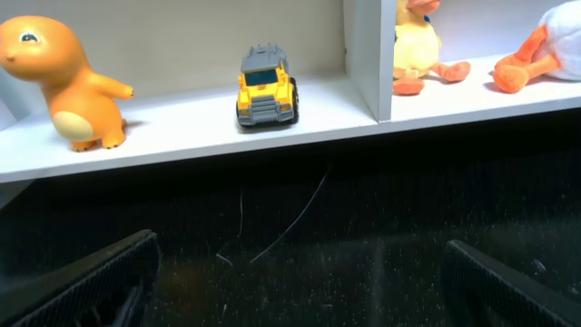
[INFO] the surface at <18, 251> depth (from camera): 35.0 centimetres.
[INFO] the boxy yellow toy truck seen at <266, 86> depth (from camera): 28.6 centimetres.
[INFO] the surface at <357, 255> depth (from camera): 27.4 centimetres.
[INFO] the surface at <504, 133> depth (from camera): 40.6 centimetres.
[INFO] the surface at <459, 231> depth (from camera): 27.9 centimetres.
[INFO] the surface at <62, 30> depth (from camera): 28.1 centimetres.
